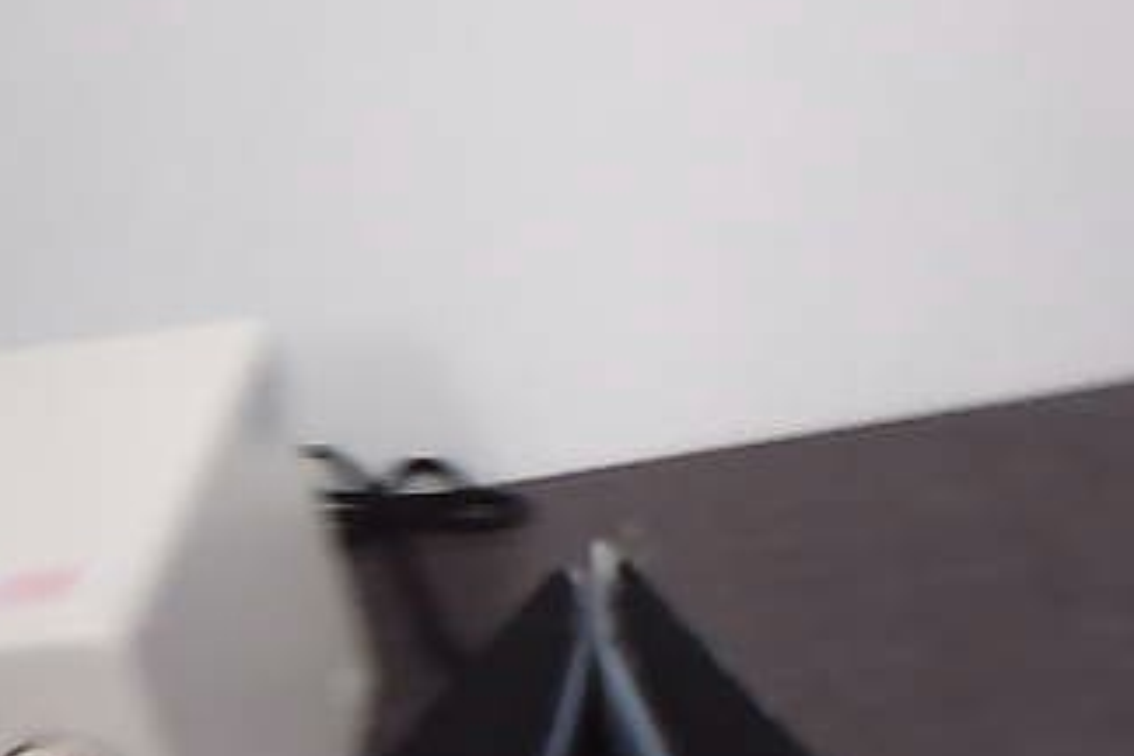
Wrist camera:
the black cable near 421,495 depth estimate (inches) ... 33.6
